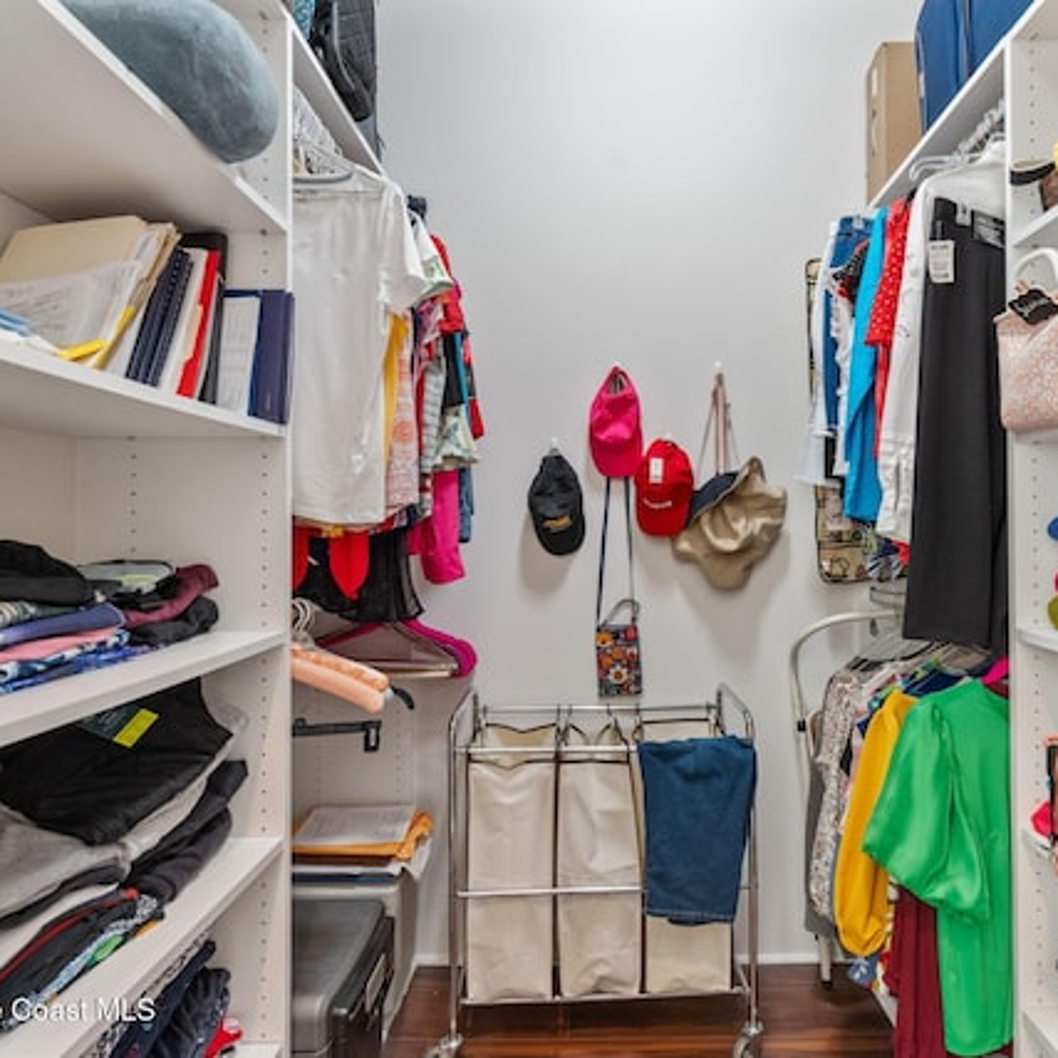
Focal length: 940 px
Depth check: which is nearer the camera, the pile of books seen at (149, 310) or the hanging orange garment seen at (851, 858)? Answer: The pile of books.
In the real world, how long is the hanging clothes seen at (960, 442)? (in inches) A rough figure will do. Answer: 31 in.
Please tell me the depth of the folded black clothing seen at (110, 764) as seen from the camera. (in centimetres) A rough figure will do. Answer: 136 cm.
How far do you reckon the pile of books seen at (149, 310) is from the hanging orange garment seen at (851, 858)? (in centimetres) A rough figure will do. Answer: 164 cm.
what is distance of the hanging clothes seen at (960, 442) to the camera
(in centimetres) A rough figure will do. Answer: 171 cm.
